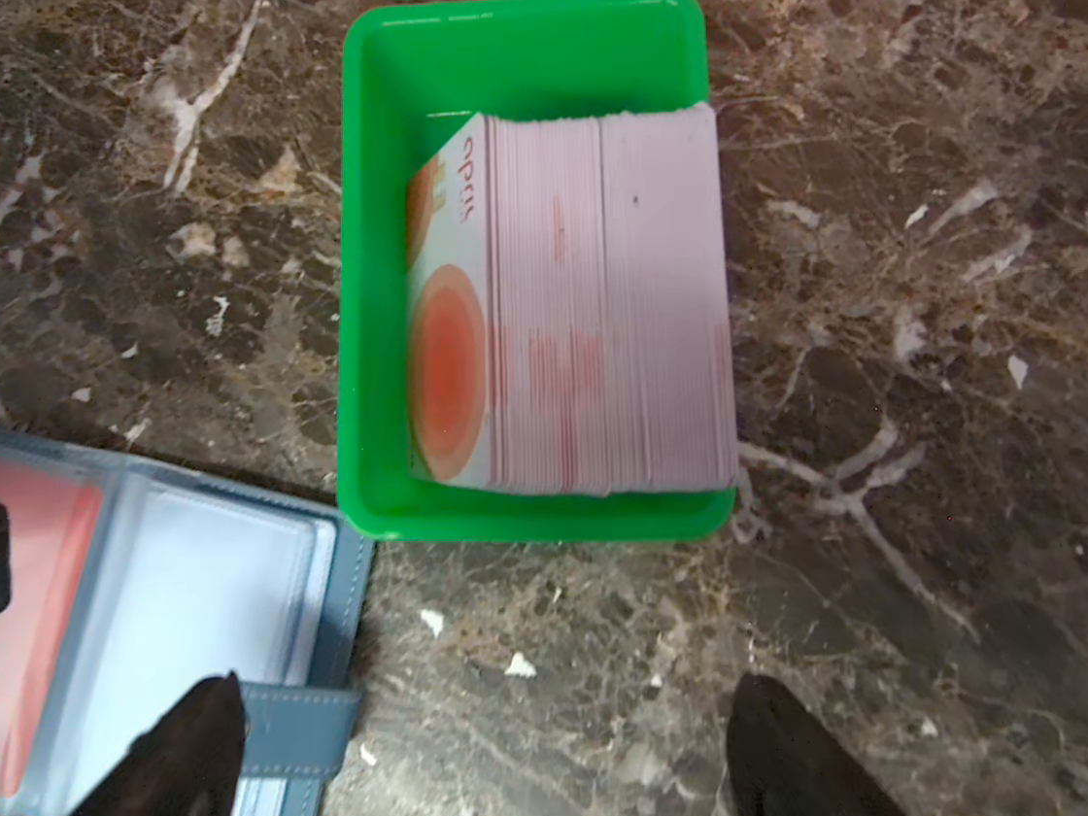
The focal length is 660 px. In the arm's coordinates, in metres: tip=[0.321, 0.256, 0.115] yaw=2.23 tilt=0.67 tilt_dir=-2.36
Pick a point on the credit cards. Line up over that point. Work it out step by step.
Credit cards: pixel (603, 301)
Spot straight below the gripper: (515, 593)
Offset right in the picture ≈ 0.024 m
Offset up in the picture ≈ 0.070 m
Picture right, in the arm's axes = (cos(yaw), sin(yaw)) = (cos(2.23), sin(2.23)) = (-0.612, 0.790)
Picture up, in the arm's axes = (-sin(yaw), cos(yaw)) = (-0.790, -0.612)
Move = offset right · picture right + offset up · picture up = 0.024 · (-0.612, 0.790) + 0.070 · (-0.790, -0.612) = (-0.070, -0.024) m
New position = tip + move = (0.321, 0.256) + (-0.070, -0.024) = (0.251, 0.232) m
Length of the move = √((-0.070)² + (-0.024)²) = 0.074 m
Lined up before the move (within 0.02 m)? 0.074 ≥ 0.02, so no
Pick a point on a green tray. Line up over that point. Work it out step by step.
Green tray: pixel (525, 47)
Spot straight below the gripper: (515, 593)
Offset right in the picture ≈ 0.005 m
Offset up in the picture ≈ 0.143 m
Picture right, in the arm's axes = (cos(yaw), sin(yaw)) = (cos(2.23), sin(2.23)) = (-0.612, 0.790)
Picture up, in the arm's axes = (-sin(yaw), cos(yaw)) = (-0.790, -0.612)
Move = offset right · picture right + offset up · picture up = 0.005 · (-0.612, 0.790) + 0.143 · (-0.790, -0.612) = (-0.116, -0.084) m
New position = tip + move = (0.321, 0.256) + (-0.116, -0.084) = (0.205, 0.172) m
Length of the move = √((-0.116)² + (-0.084)²) = 0.143 m
Lined up before the move (within 0.02 m)? 0.143 ≥ 0.02, so no
